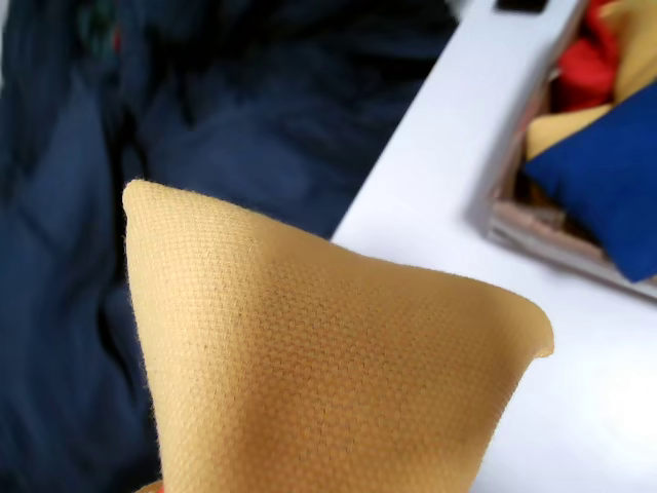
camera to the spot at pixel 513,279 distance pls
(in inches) 9.5 inches
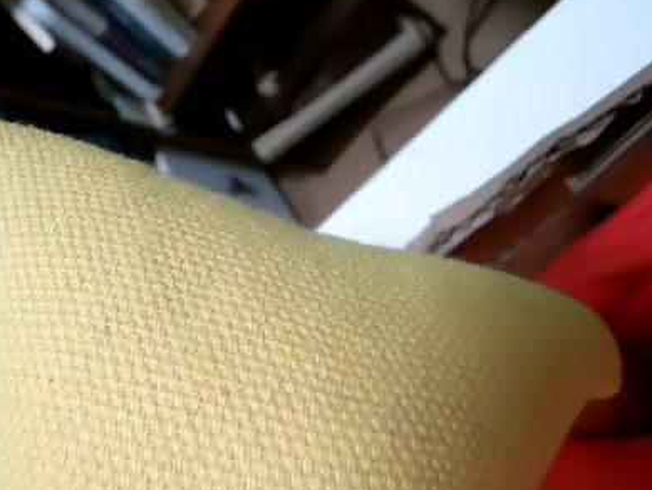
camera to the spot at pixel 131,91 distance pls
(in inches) 24.1 inches
